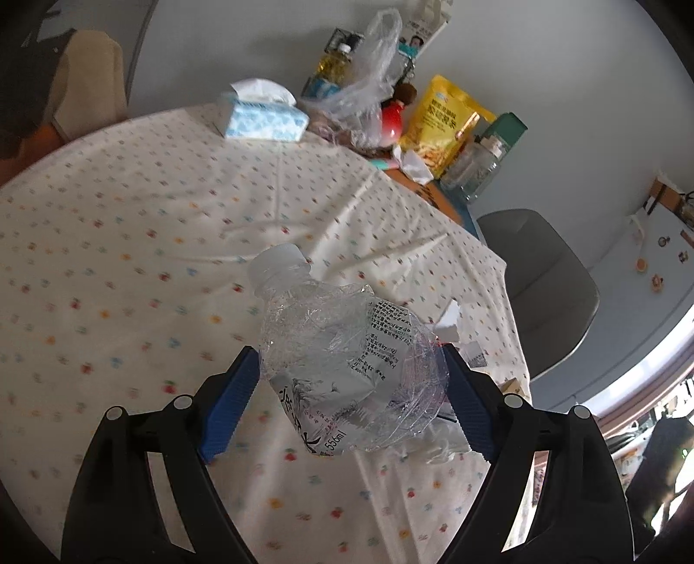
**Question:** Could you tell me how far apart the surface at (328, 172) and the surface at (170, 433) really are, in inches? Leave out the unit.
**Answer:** 15.8

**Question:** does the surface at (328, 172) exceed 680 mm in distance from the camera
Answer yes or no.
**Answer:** no

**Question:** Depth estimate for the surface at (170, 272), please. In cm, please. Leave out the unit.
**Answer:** 16.1

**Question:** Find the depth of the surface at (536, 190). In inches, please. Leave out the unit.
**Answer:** 31.1

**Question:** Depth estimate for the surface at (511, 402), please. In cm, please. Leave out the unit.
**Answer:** 6.9

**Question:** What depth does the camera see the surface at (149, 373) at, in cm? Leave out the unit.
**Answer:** 11.3

